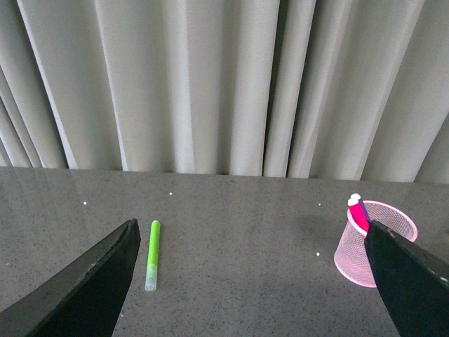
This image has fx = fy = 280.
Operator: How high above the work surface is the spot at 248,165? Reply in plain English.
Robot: Its height is 2.7 cm.
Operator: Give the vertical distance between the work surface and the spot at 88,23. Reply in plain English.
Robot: Its height is 30.7 cm.
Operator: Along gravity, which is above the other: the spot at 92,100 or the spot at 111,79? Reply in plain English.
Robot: It's the spot at 111,79.
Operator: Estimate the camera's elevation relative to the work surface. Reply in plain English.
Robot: The camera is at 34.8 cm.
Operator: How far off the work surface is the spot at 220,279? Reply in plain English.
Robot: It's 0.0 cm up.
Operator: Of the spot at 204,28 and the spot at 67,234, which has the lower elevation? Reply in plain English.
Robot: It's the spot at 67,234.
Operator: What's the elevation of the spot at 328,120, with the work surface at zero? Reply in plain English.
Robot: Its height is 13.9 cm.
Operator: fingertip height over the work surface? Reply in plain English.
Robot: I'd estimate 27.8 cm.
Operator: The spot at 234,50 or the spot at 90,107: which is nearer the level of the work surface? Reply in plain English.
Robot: The spot at 90,107 is lower.
